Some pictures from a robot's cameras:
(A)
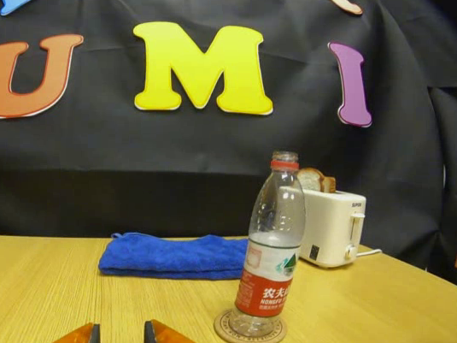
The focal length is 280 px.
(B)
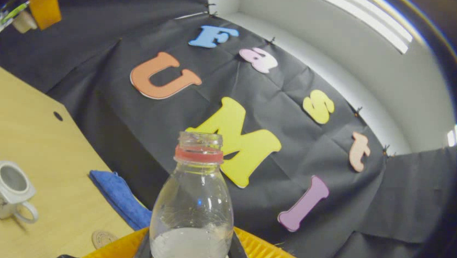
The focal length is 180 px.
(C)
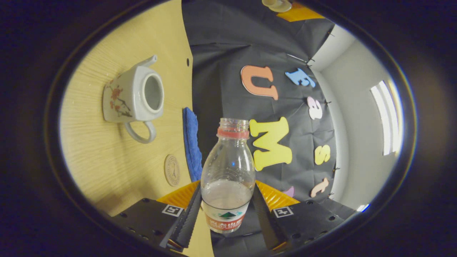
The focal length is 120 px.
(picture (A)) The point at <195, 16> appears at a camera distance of 661 millimetres.
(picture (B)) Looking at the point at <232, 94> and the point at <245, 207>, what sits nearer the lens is the point at <245, 207>.
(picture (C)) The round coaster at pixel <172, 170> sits 239 millimetres from the camera.
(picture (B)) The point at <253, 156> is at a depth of 736 millimetres.
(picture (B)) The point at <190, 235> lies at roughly 88 millimetres from the camera.
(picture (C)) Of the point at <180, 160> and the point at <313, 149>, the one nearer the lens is the point at <180, 160>.
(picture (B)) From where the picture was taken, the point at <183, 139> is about 111 millimetres away.
